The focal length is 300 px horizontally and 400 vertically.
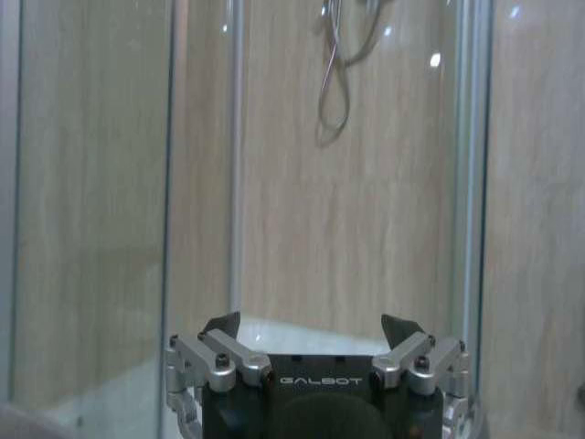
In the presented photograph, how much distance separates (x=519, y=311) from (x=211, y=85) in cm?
105.2

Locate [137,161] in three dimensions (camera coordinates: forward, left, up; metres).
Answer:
(0.468, 0.253, 0.075)

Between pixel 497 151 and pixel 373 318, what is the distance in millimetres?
597

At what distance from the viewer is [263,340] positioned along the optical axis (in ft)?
3.688

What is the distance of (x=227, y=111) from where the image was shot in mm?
440

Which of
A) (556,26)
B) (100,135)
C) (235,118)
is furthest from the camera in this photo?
(556,26)

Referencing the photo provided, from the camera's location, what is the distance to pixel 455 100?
1.014 meters

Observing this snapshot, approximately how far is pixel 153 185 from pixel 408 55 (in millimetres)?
981

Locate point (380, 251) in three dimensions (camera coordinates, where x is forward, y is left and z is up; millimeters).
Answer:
(1096, -304, -75)

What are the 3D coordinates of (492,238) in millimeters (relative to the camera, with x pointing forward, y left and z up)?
(986, -645, -34)

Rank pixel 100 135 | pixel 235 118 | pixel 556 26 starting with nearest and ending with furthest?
pixel 235 118, pixel 100 135, pixel 556 26

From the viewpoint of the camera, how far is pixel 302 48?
1218 mm

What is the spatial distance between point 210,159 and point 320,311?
0.824 metres

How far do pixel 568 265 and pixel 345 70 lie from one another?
877mm

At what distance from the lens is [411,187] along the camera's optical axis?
106.8 cm

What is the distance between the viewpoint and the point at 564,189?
0.925 m

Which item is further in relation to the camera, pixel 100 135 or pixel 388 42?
pixel 388 42

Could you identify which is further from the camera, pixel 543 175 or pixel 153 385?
pixel 543 175

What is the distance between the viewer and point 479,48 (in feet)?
3.122

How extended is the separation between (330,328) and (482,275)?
1.770ft

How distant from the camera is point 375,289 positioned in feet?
3.609

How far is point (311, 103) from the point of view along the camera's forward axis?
47.18 inches

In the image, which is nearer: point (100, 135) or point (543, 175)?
point (100, 135)
